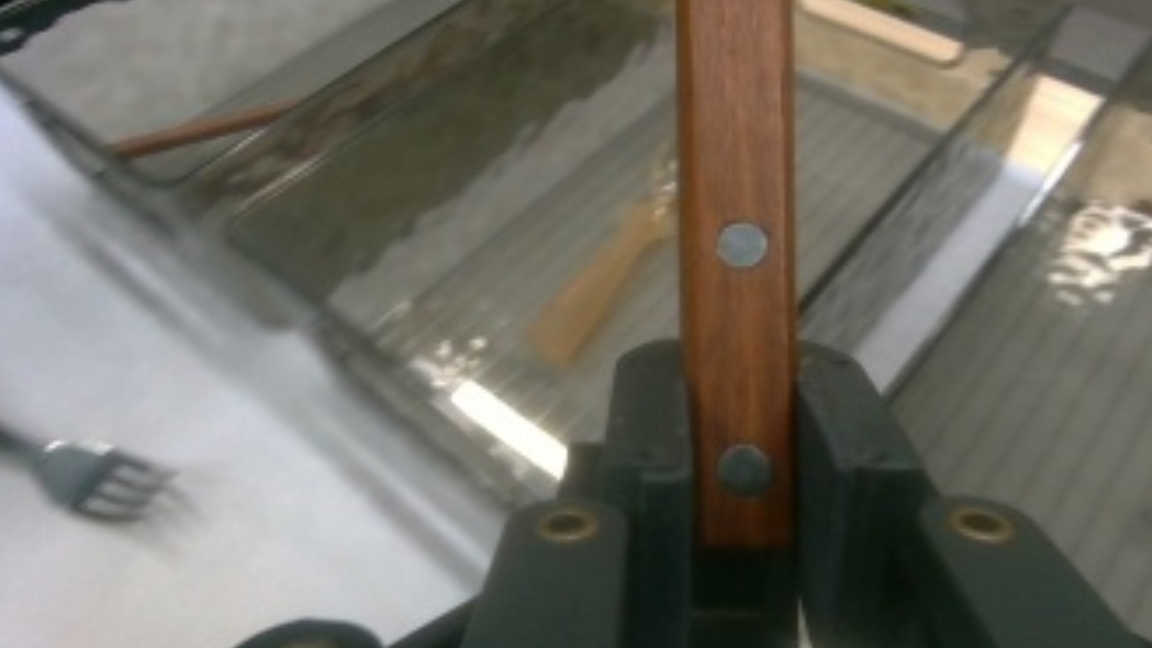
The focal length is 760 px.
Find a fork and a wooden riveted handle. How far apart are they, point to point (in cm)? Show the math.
Fork: pixel (99, 481), depth ≈ 25.7 cm
Wooden riveted handle: pixel (751, 190), depth ≈ 9.0 cm
Difference across the image ≈ 21.2 cm
Depth difference = 25.7 - 9.0 = 16.7 cm
Straight-line distance = √(difference across the image² + depth difference²) = √(21.2² + 16.7²) = 27.0 cm
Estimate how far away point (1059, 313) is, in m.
0.285
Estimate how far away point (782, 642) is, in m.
0.086
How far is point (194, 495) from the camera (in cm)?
25.6
